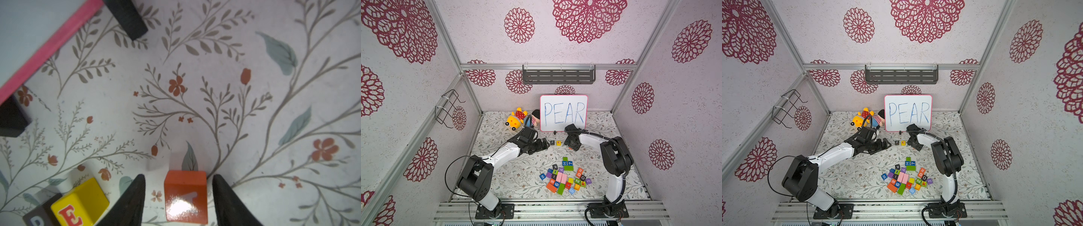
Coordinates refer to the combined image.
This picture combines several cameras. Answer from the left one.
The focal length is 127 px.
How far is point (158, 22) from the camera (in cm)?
9.1
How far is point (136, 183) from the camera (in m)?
0.083
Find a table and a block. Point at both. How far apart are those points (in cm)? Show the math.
Table: at (195, 49), depth ≈ 8.9 cm
Block: at (185, 195), depth ≈ 8.6 cm
Difference in the image plane ≈ 9.4 cm
Depth difference = 8.9 - 8.6 = 0.3 cm
Straight-line distance = √(difference in the image plane² + depth difference²) = √(9.4² + 0.3²) = 9.4 cm
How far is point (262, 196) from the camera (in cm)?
9.4
